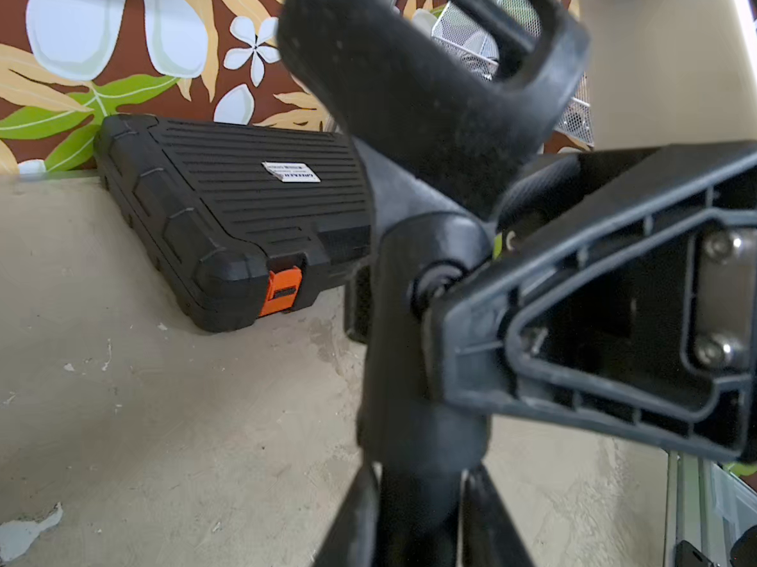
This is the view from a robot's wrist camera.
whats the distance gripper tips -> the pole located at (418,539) around 0.018 metres
